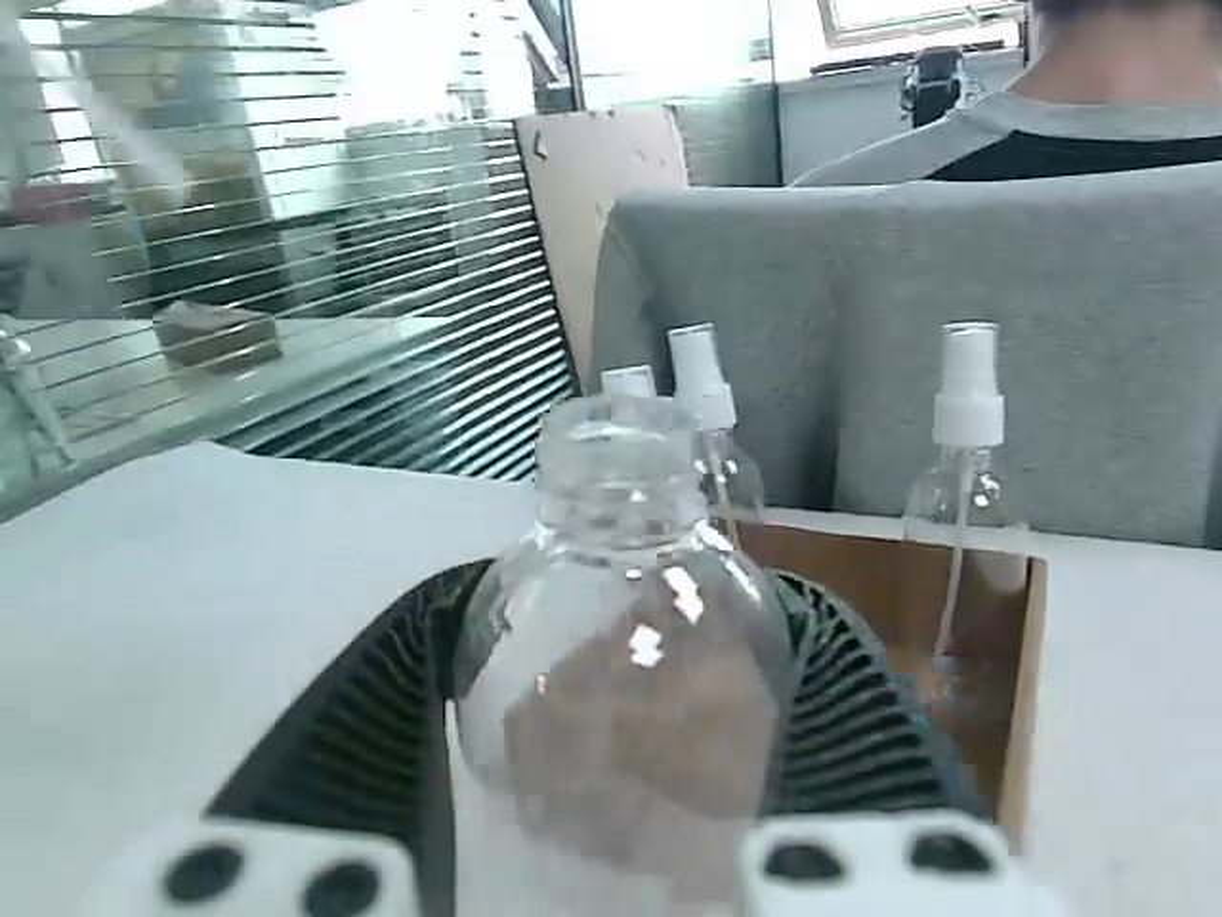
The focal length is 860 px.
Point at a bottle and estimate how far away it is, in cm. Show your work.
Pixel: (732, 482)
Edges: (681, 328), (744, 521)
Size in the image = √((744 − 681)² + (521 − 328)²) = 203 px
Physical size ≈ 8.7 cm
Depth = focal length × physical size / size in the image = 860 × 8.7 / 203 = 36.9 cm
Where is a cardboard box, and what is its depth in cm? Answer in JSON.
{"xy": [892, 583], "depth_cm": 37.3}
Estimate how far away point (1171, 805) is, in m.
0.295
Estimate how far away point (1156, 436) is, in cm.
45.0
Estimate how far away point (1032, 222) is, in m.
0.438
